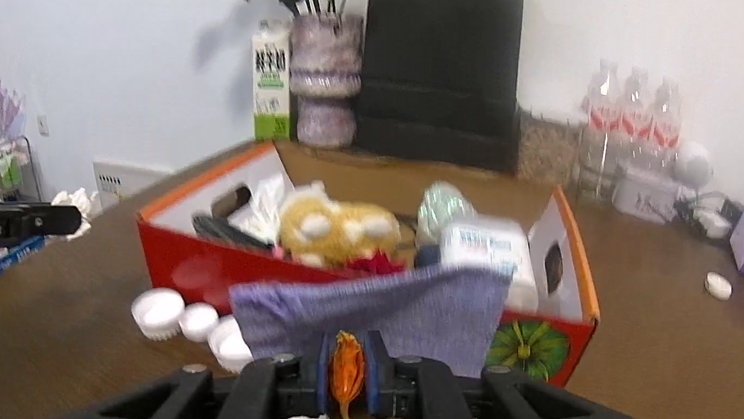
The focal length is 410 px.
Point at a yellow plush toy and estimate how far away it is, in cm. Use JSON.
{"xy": [322, 232], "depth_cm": 33.0}
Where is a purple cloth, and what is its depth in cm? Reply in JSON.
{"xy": [443, 314], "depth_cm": 21.3}
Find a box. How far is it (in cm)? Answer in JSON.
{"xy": [546, 344], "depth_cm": 21.0}
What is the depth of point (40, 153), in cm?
134.0
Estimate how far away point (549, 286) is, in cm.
29.7
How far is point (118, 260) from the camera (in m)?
0.372
